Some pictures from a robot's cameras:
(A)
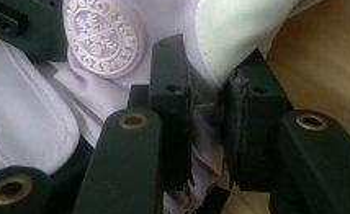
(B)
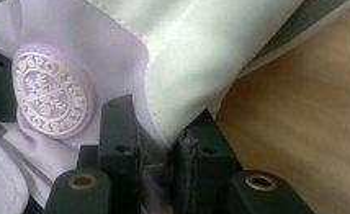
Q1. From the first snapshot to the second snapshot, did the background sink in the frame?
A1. yes

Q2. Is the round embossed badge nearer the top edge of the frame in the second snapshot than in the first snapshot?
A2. no

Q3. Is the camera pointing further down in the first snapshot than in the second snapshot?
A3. yes

